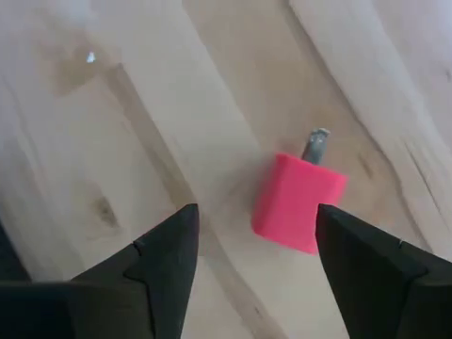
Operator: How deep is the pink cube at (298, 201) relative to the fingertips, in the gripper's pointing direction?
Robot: 3.5 centimeters
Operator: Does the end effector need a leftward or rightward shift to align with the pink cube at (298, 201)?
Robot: right
